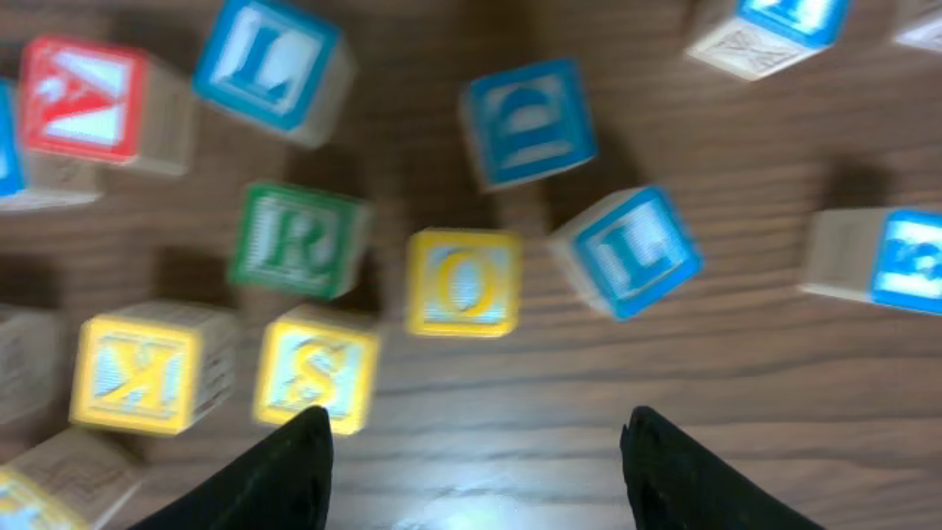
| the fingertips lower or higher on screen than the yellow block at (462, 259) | lower |
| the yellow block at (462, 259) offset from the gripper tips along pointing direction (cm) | 5 |
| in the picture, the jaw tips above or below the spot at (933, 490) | above |
